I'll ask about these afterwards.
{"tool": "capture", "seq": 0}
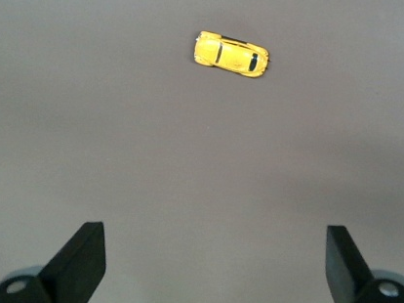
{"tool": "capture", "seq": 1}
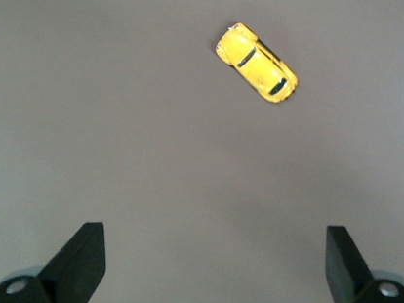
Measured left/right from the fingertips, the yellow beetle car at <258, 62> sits 1.2 in to the right.
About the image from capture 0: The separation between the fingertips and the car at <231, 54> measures 15.0 in.
